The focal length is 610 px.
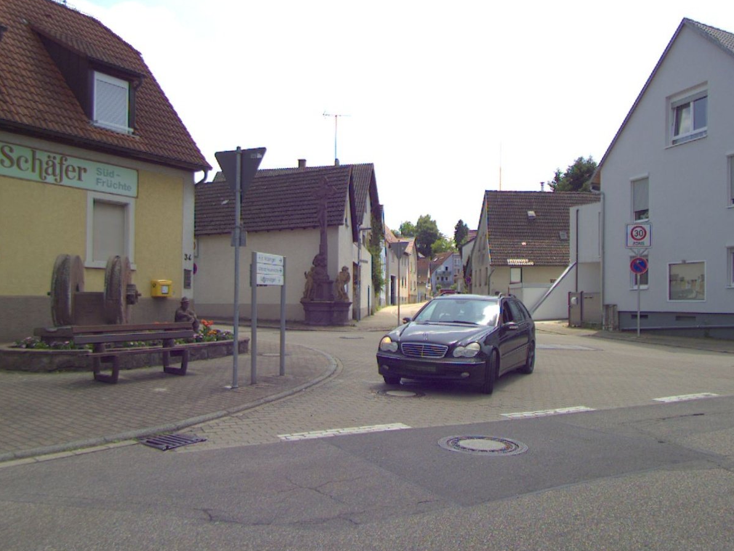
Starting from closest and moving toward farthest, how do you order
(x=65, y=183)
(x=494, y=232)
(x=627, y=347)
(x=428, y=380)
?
1. (x=428, y=380)
2. (x=65, y=183)
3. (x=627, y=347)
4. (x=494, y=232)

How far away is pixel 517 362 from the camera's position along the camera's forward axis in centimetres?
1121

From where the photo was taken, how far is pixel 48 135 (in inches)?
554

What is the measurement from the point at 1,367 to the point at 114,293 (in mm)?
2092

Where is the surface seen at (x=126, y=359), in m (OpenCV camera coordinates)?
(-3.97, 1.33, 9.88)

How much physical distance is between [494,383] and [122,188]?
36.6ft

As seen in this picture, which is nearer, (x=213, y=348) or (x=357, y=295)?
(x=213, y=348)

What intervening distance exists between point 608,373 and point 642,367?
4.43 feet

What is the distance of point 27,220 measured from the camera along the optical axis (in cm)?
1373

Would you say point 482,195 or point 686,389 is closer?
point 686,389

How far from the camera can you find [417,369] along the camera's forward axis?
28.2ft

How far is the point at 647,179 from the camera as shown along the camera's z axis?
80.2ft

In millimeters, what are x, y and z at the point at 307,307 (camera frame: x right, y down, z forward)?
(-2467, 1270, 24972)

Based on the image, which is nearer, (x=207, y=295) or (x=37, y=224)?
(x=37, y=224)

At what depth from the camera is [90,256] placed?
15.1 metres

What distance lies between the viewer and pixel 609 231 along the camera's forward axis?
26339mm

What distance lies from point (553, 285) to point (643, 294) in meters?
12.1

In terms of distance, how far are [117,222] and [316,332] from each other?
6487 millimetres

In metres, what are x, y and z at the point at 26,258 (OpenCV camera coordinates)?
(-7.83, -0.37, 13.70)

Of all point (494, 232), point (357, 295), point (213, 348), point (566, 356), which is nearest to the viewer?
point (213, 348)

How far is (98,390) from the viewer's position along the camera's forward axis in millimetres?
7512

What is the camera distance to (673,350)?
1565 cm

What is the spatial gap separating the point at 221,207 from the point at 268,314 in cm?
591
